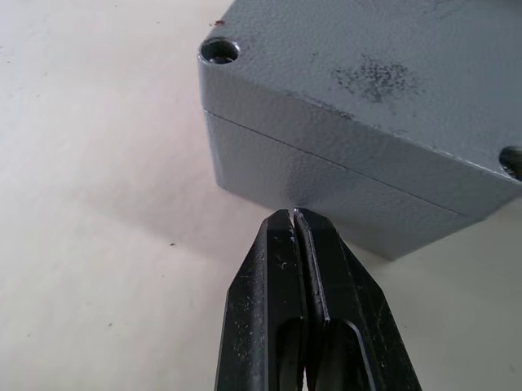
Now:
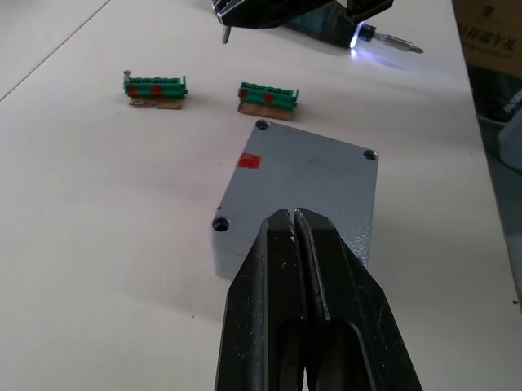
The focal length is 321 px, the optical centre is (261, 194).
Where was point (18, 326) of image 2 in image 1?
out of view
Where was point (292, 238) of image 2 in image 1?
on the gripper
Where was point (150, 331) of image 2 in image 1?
[99, 264]
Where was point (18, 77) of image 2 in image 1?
out of view
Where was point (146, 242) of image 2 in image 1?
[112, 128]
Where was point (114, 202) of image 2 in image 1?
[73, 68]
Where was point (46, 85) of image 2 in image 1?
out of view
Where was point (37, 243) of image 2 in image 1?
out of view
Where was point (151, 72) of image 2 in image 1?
out of view
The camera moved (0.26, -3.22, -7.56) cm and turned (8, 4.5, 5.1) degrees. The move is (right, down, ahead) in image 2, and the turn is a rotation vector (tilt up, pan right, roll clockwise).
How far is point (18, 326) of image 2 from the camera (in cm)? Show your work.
In image 1: out of view, so can't triangulate
Depth ≈ 16.3 cm
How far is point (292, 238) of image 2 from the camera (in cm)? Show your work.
In image 1: it moves with the camera, so can't triangulate
Depth ≈ 7.4 cm
